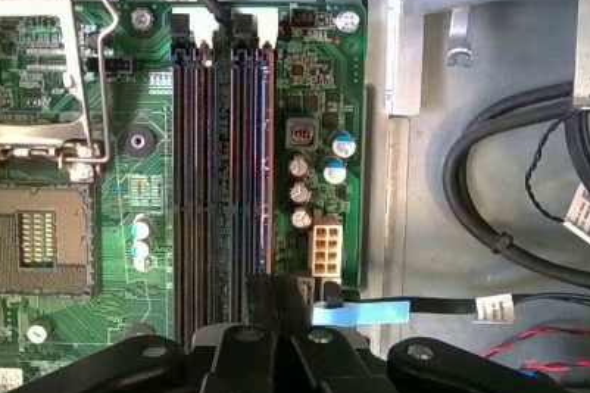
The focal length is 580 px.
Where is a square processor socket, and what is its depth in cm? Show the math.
Pixel: (40, 225)
Endpoints: (38, 186), (38, 293)
Size in the image = 293 − 186 = 107 px
Real size ≈ 4.1 cm
Depth = focal length × real size / size in the image = 580 × 4.1 / 107 = 22.2 cm
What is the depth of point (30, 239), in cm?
21.3
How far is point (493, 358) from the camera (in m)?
0.23
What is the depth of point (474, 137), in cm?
21.3
